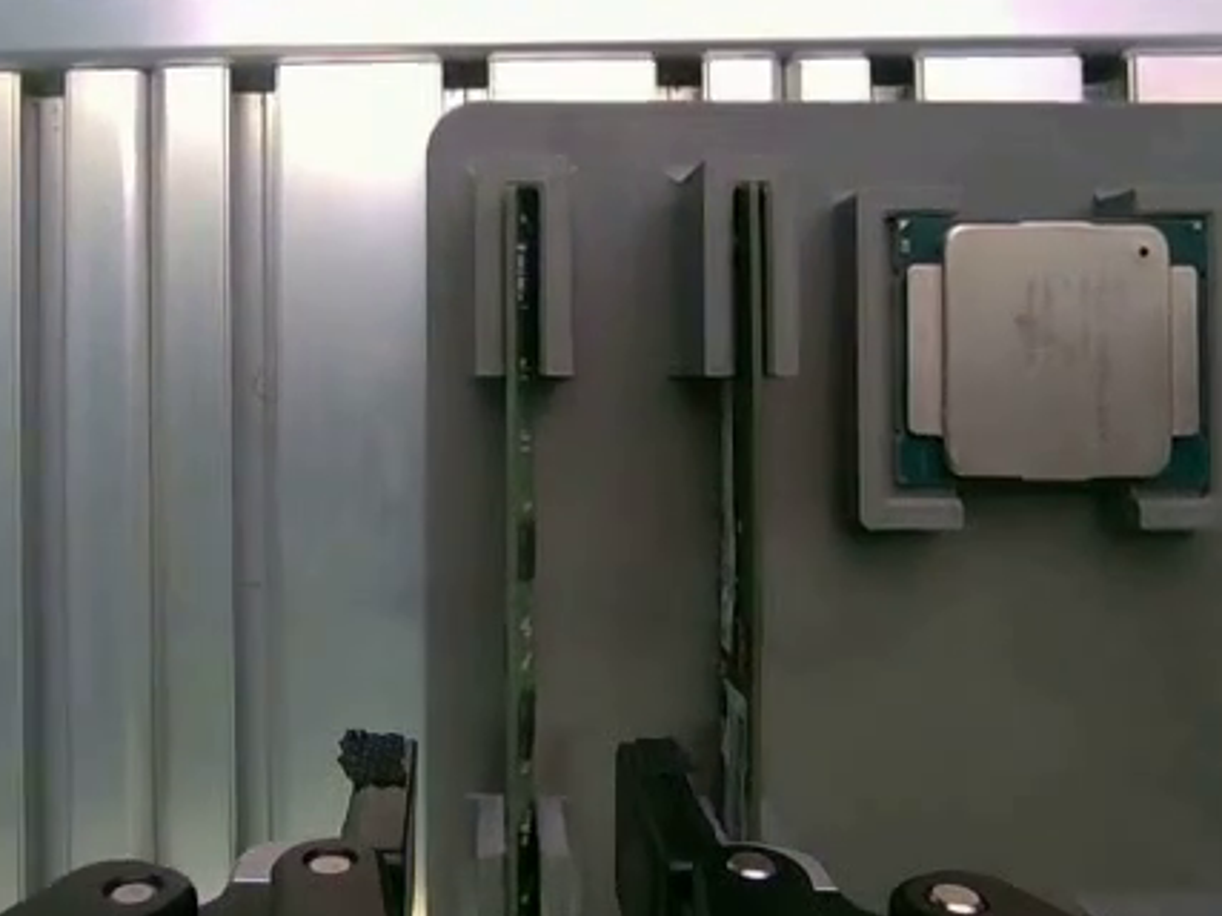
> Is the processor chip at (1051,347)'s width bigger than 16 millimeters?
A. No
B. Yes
B
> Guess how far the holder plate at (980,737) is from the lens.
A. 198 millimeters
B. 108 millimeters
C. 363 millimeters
A
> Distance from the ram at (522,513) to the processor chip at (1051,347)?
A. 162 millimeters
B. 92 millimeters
B
